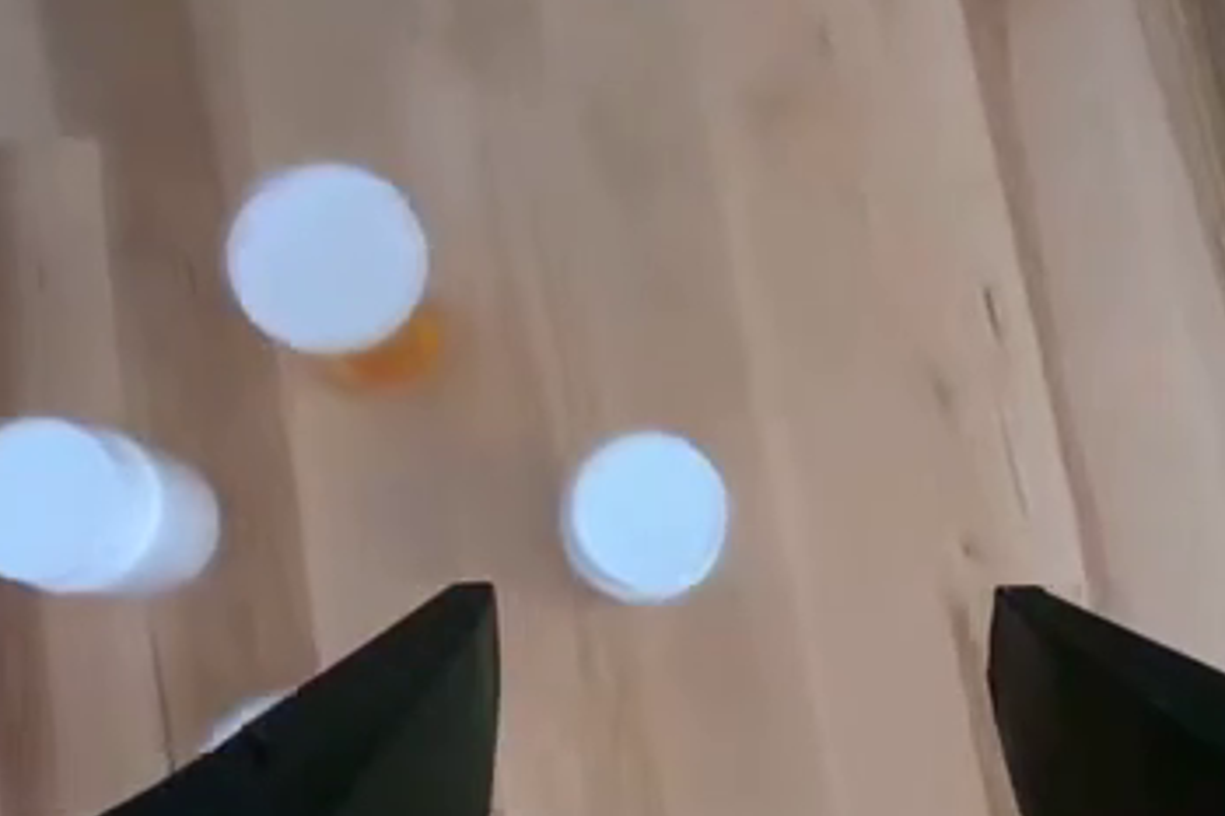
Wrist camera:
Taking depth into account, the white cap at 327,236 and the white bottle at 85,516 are 8.2 cm apart.
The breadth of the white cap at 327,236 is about 4.5 cm.
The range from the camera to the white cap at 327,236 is 26.5 cm.
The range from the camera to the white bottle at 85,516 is 24.7 cm.
